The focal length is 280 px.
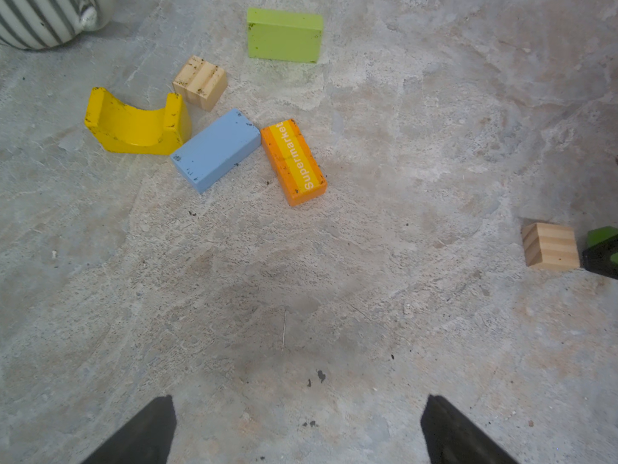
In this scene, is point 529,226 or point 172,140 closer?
point 172,140

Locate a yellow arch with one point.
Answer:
(135,124)

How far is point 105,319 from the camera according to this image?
0.566 ft

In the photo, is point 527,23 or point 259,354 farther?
point 527,23

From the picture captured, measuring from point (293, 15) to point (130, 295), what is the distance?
23.3cm

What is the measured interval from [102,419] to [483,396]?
238 millimetres

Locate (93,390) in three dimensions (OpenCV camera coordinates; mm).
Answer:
(-127, 87, 159)

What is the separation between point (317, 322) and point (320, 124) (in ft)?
0.495

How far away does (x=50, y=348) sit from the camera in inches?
6.43

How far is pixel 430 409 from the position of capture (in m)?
0.089

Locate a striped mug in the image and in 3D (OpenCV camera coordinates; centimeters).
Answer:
(20, 7), at (-18.8, -13.7, 18.8)

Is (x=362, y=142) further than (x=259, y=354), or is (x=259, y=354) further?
(x=362, y=142)

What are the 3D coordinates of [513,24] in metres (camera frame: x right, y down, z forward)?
(0.211, -0.199, 0.315)

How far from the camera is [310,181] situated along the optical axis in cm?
20.8

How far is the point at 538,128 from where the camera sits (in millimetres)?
273

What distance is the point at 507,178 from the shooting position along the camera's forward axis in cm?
25.0

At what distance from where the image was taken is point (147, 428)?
2.85 inches

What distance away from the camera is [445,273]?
214 millimetres

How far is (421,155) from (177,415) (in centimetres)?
25.1
